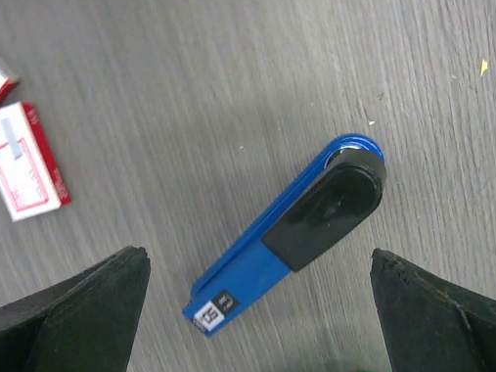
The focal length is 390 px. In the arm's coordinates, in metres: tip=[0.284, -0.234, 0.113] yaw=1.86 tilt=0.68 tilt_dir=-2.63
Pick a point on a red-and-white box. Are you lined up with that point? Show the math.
Red-and-white box: pixel (9, 132)
Where the gripper would land if it went straight down: (273, 232)
Gap right in the picture: about -0.174 m
Gap up in the picture: about 0.047 m
Picture right, in the arm's axes = (cos(yaw), sin(yaw)) = (cos(1.86), sin(1.86)) = (-0.285, 0.958)
Picture up, in the arm's axes = (-sin(yaw), cos(yaw)) = (-0.958, -0.285)
Move = gap right * picture right + gap up * picture up = -0.174 * (-0.285, 0.958) + 0.047 * (-0.958, -0.285) = (0.005, -0.180) m
New position = tip + move = (0.284, -0.234) + (0.005, -0.180) = (0.289, -0.414) m
Length of the move = sqrt(0.005^2 + (-0.180)^2) = 0.180 m
Lined up (within 0.02 m)? 0.180 >= 0.02, so no
